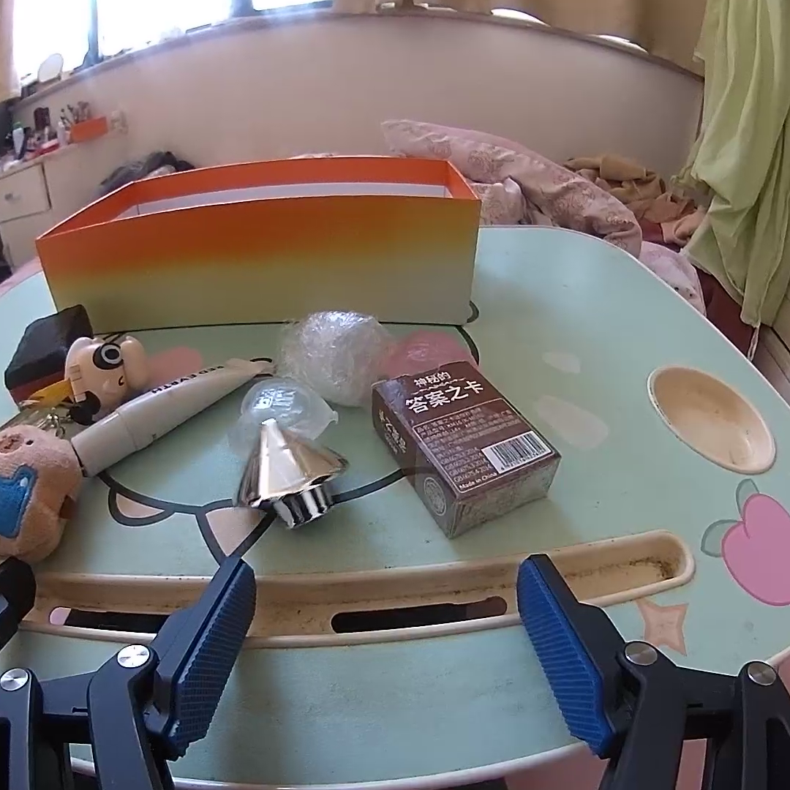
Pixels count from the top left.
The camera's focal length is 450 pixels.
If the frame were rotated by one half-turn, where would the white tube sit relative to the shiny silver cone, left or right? right
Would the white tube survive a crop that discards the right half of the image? yes
